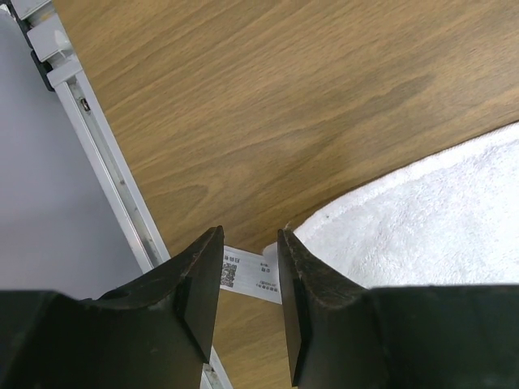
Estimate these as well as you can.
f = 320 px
Would the gripper have to move left or right to meet the white towel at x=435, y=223?
right
In this picture, how far from the camera is the white towel?
7 inches
